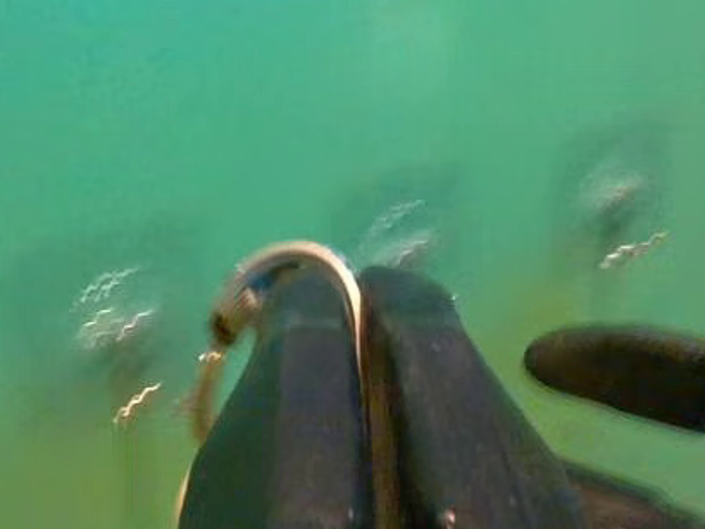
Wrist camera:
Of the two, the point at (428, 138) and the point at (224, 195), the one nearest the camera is the point at (224, 195).
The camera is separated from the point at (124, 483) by 0.191 m.
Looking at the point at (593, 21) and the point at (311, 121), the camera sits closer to the point at (311, 121).
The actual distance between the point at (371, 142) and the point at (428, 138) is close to 0.020 m.
